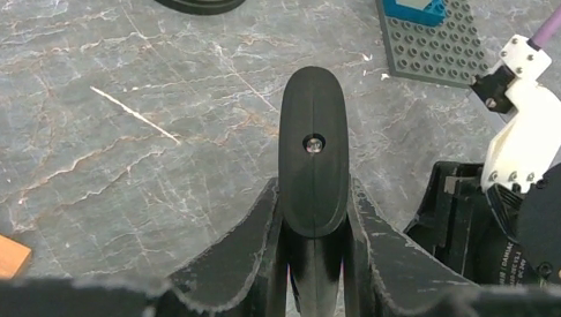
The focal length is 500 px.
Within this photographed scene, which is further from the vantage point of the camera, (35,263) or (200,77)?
(200,77)

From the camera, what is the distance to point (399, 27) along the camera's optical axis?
0.48 metres

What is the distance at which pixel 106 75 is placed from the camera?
353 millimetres

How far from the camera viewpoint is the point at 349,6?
477 mm

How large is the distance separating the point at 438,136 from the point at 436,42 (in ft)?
0.35

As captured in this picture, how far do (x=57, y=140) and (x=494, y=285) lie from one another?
0.27 m

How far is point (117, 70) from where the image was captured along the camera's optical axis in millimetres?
357

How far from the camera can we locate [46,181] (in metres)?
0.31

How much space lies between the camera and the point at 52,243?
302 millimetres

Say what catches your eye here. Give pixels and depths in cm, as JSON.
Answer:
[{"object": "remote", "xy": [312, 144], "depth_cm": 10.4}]

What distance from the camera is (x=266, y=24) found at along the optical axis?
0.43 metres

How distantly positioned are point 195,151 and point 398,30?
0.812 feet

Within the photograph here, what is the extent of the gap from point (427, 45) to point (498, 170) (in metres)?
0.25

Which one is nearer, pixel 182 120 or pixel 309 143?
pixel 309 143

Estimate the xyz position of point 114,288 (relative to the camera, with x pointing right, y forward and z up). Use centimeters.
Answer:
(-1.1, 3.6, -0.9)

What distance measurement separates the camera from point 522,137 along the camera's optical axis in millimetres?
271

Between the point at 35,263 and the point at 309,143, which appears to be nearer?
the point at 309,143

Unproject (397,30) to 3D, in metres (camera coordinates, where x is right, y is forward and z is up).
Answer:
(0.117, 0.481, 0.128)
